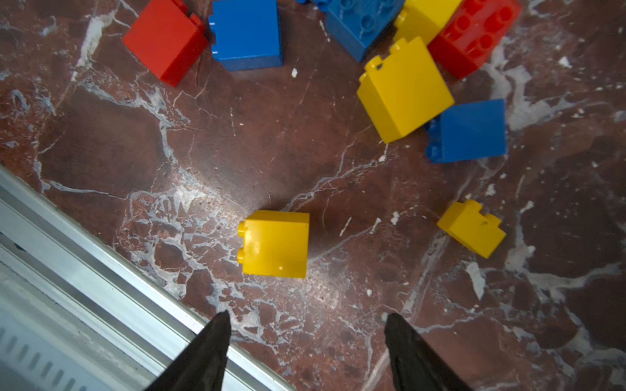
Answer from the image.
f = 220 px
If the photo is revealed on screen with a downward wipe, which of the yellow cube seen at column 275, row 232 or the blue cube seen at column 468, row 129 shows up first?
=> The blue cube.
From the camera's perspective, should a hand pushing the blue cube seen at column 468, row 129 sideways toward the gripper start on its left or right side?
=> Right.
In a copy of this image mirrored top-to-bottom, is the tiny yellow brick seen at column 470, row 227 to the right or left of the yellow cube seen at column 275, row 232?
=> Right.
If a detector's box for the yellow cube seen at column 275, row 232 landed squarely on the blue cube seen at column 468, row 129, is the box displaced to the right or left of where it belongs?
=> Right.
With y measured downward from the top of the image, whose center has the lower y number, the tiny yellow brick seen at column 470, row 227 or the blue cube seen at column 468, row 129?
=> The blue cube.
